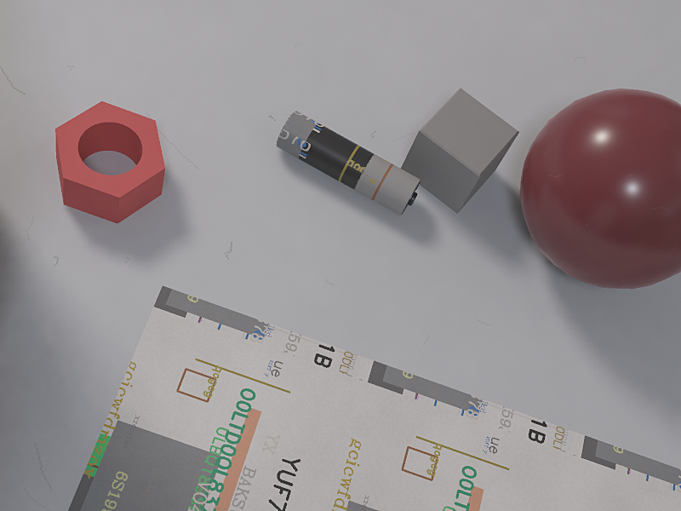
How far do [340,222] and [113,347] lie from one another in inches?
3.52

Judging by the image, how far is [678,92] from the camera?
17.28 inches

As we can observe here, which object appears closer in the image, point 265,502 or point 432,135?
point 265,502

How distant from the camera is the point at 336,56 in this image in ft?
1.35

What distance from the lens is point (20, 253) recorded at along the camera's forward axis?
346mm

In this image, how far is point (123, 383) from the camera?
333 mm

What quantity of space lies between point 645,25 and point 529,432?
0.19 metres

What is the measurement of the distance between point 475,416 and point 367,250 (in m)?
0.07

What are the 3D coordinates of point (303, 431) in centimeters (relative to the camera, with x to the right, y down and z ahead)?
(-1.1, 5.4, 33.8)

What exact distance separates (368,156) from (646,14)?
6.20 inches

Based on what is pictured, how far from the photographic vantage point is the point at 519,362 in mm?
366

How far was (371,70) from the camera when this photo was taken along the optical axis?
41.1 centimetres

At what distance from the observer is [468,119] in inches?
14.82

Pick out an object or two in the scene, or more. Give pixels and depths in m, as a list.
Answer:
- battery [348, 163]: 0.373 m
- cube [459, 150]: 0.369 m

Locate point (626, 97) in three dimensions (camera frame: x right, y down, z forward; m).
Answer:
(0.091, -0.050, 0.349)

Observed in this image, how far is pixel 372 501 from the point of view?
0.33 metres

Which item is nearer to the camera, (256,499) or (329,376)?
(256,499)
